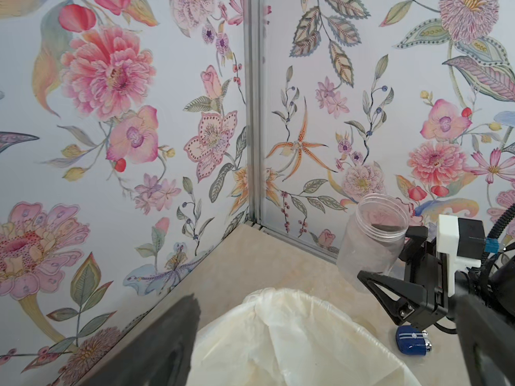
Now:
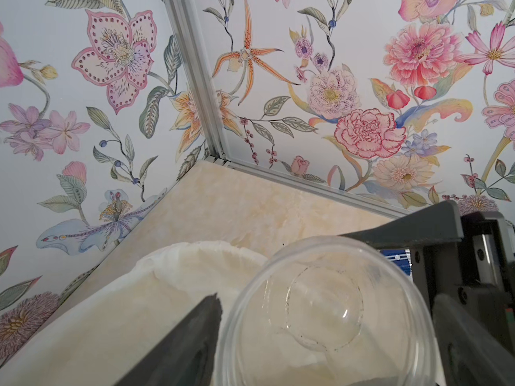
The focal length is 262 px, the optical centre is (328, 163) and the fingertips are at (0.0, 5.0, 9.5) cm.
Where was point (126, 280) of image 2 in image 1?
[239, 309]
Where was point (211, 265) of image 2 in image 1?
[291, 306]
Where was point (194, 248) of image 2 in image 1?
[281, 292]
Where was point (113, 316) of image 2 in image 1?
[228, 336]
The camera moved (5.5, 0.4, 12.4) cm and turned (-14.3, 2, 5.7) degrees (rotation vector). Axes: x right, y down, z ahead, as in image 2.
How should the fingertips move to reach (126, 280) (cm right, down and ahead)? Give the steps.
In image 1: (239, 309)
Lens distortion: small
Without the rotation = (239, 309) rotated by (14.3, -2, -5.7) degrees = (249, 241)
Disparity in x = 249 − 126 = 123 px
Pixels from centre = 249 − 328 = -79 px
Depth = (focal length × move right − pixels from centre × move ahead) ÷ disparity = (262 × 5.5 − (-79) × 12.4) ÷ 123 = (1441 − (-979.6)) ÷ 123 = 2420.6 ÷ 123 = 19.7 cm
Right of the camera ≈ -15.2 cm
Down from the camera ≈ 8.2 cm
From the fingertips = (right, down, depth) − fingertips = (-15.2, 8.2, 19.7) − (0.0, 5.0, 9.5) = (-15.2, 3.2, 10.2) cm
Between the fingers? no
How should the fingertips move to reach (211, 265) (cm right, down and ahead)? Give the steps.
In image 1: (291, 306)
Lens distortion: small
Without the rotation = (291, 306) rotated by (14.3, -2, -5.7) degrees = (296, 233)
Disparity in x = 296 − 211 = 85 px
Pixels from centre = 296 − 328 = -32 px
Depth = (focal length × move right − pixels from centre × move ahead) ÷ disparity = (262 × 5.5 − (-32) × 12.4) ÷ 85 = (1441 − (-396.8)) ÷ 85 = 1837.8 ÷ 85 = 21.6 cm
Right of the camera ≈ -9.6 cm
Down from the camera ≈ 7.8 cm
From the fingertips = (right, down, depth) − fingertips = (-9.6, 7.8, 21.6) − (0.0, 5.0, 9.5) = (-9.6, 2.8, 12.1) cm
Between the fingers? no
